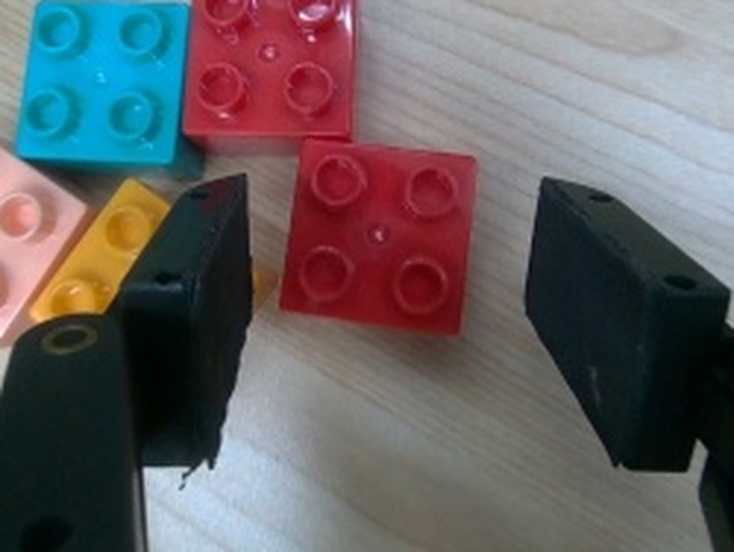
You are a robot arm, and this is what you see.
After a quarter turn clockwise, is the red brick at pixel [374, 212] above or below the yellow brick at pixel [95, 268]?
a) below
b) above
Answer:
a
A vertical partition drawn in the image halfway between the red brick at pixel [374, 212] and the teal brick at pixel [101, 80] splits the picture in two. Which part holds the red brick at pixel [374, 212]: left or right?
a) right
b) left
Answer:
a
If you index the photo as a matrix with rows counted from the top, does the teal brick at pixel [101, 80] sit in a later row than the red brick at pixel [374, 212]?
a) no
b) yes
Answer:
a
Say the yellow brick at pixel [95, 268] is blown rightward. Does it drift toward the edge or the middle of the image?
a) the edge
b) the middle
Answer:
b
